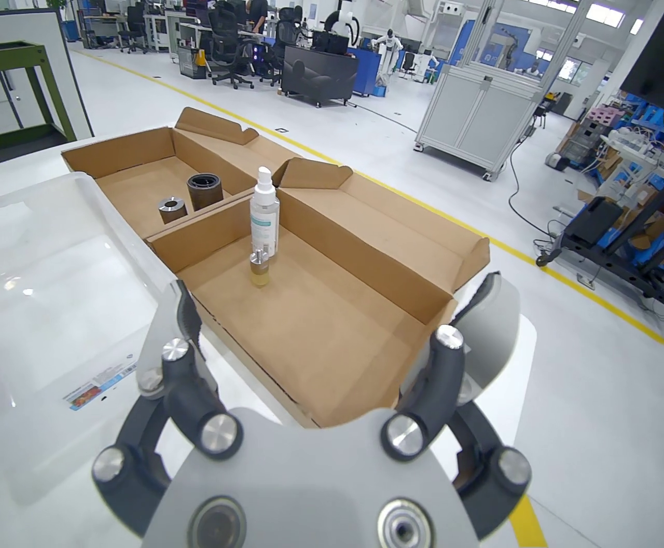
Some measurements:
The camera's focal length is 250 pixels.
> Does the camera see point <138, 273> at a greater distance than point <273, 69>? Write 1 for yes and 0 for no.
0
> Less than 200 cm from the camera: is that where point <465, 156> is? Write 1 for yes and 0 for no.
0
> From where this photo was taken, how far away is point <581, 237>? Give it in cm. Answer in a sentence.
It's about 150.7 cm away.
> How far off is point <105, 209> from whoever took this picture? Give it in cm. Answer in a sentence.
I'd estimate 29.8 cm.
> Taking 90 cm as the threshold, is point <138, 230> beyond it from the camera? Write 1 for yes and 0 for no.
0
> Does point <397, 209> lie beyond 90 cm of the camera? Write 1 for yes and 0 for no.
0
